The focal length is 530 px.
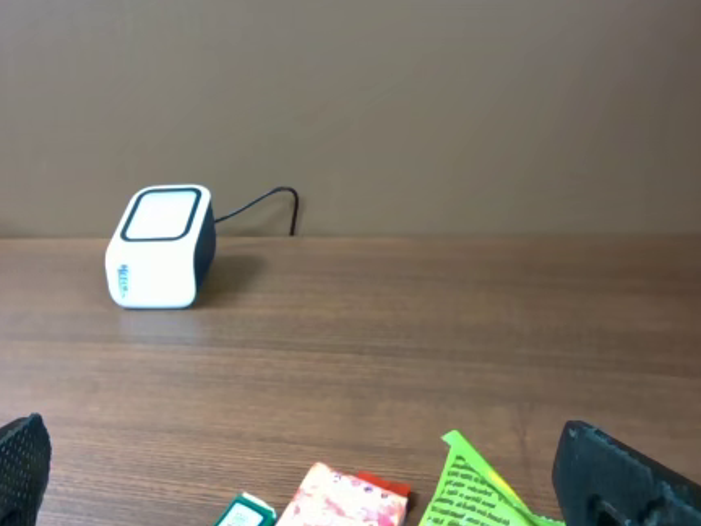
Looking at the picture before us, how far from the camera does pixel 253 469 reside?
323 mm

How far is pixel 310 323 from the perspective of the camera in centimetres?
46.6

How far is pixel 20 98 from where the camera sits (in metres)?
0.594

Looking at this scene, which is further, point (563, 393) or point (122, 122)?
point (122, 122)

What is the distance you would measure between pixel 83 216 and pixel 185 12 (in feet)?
0.991

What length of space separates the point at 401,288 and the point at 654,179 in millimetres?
302

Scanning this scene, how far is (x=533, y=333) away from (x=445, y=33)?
0.990 ft

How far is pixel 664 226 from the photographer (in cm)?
60.7

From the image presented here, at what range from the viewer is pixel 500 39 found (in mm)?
526

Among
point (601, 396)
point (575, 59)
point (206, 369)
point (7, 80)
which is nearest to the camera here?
point (601, 396)

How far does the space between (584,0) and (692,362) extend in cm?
33.4

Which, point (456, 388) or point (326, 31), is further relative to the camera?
point (326, 31)

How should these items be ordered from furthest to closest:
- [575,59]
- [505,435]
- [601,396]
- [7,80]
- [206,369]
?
[7,80] > [575,59] > [206,369] > [601,396] > [505,435]

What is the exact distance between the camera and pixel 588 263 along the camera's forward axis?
0.547m

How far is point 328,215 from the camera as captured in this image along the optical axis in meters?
0.635

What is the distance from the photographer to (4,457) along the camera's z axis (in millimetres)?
77

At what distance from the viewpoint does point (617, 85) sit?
0.539m

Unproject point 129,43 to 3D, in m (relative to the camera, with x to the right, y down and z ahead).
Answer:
(-0.244, -0.243, 0.553)

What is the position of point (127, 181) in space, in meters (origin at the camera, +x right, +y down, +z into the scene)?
(-0.281, -0.103, 0.636)

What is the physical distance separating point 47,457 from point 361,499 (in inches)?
9.01

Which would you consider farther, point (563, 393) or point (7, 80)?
point (7, 80)

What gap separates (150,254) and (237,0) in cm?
27.5

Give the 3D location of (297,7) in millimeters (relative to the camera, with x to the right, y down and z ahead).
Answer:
(-54, -259, 523)
